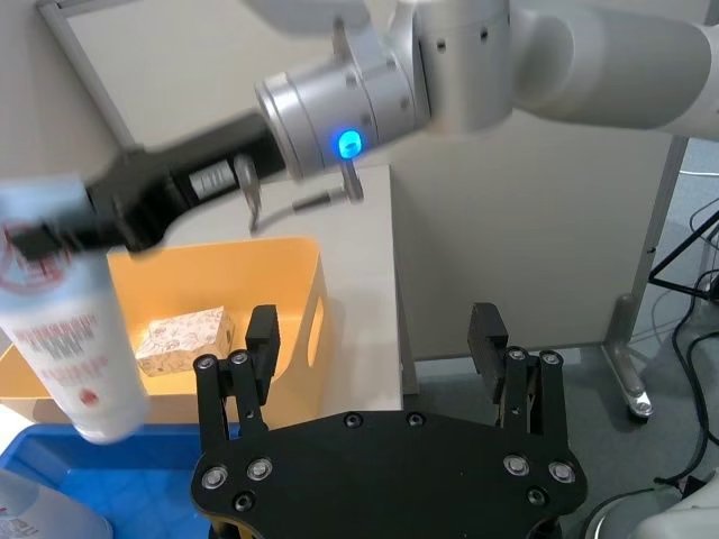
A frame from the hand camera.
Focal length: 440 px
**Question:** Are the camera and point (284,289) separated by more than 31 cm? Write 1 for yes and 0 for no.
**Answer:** 1

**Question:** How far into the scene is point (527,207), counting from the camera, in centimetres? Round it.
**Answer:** About 95 cm.

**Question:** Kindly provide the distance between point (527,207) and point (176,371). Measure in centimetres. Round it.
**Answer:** About 77 cm.

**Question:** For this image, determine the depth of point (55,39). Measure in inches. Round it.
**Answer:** About 29 in.

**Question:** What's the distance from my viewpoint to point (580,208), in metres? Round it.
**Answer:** About 0.96 m.

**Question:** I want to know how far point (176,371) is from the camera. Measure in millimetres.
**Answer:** About 538 mm.

